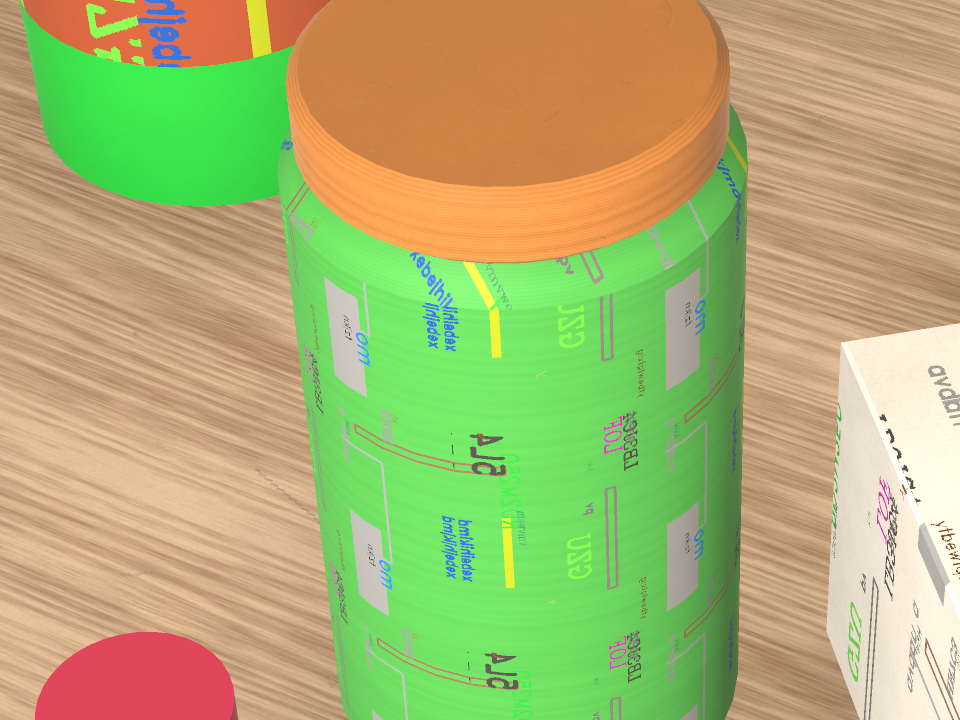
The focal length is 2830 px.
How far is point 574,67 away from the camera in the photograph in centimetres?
44.4

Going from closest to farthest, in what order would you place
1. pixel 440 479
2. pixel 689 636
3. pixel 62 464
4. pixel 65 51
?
pixel 440 479 → pixel 689 636 → pixel 62 464 → pixel 65 51

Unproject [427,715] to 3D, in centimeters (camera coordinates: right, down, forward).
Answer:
(-0.9, 6.3, 50.3)

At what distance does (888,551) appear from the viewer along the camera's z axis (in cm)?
49.1

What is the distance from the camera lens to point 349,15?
18.01 inches

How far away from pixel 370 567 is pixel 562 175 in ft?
0.309

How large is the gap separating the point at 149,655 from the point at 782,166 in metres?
0.274

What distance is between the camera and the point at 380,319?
17.40 inches

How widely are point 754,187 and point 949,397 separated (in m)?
0.175

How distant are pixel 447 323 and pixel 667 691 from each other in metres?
0.101

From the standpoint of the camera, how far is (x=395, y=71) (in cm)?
44.6

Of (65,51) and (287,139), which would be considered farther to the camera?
(65,51)

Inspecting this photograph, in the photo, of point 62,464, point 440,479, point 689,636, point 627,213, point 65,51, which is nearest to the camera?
point 627,213

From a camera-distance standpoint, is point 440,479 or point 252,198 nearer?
point 440,479

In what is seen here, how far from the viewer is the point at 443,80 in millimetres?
443

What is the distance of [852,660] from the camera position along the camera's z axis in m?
0.533

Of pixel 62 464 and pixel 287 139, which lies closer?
pixel 287 139

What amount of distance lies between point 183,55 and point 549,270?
0.724 feet

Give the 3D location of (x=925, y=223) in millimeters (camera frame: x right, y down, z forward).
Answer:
(101, -31, 644)

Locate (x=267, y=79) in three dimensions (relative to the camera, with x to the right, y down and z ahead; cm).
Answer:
(-4.8, -6.3, 64.1)

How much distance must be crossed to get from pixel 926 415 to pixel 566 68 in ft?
0.307

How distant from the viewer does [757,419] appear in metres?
0.599

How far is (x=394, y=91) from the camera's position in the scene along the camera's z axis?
17.39 inches
